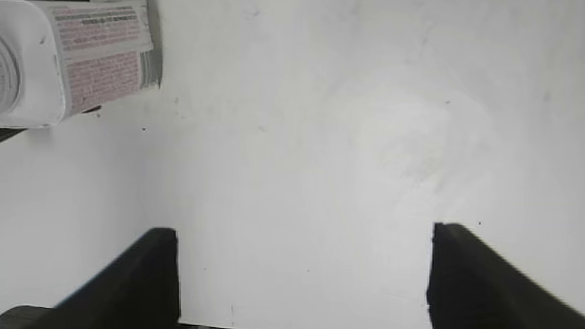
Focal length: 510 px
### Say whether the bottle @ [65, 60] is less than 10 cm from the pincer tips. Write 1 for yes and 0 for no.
0

